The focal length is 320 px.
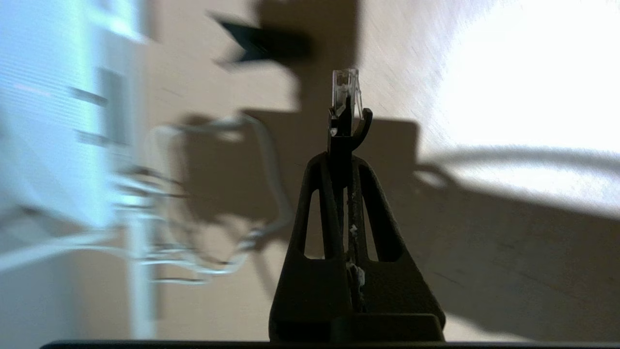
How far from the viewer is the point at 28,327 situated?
35.3cm

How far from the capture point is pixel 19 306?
341 millimetres

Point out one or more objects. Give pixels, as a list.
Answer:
- ethernet cable [345, 91]

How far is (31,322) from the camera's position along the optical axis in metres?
0.355
